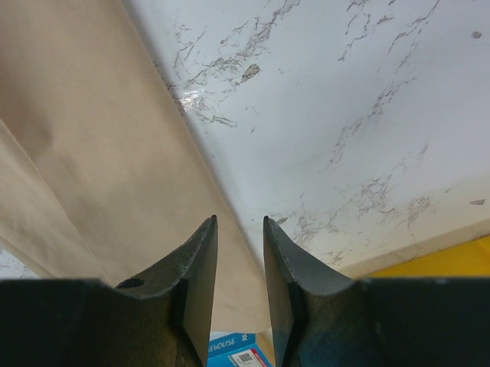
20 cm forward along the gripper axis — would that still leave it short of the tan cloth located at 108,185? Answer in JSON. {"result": false}
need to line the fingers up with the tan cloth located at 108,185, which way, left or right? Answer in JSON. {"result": "left"}
